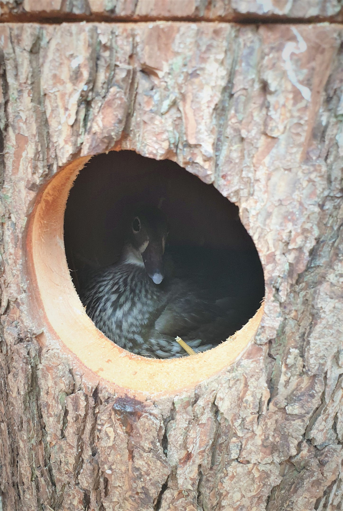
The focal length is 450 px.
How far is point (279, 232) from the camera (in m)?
0.180
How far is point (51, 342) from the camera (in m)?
0.209
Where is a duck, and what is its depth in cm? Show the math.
Position in the image: (165, 293)
Edges: (81, 279), (255, 309)
Size in pixels = √((255 - 81)² + (309 - 279)²) = 177 px
Physical size ≈ 13.8 cm
Distance = focal length × physical size / size in pixels = 450 × 13.8 / 177 = 35.1 cm
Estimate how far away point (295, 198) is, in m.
0.178
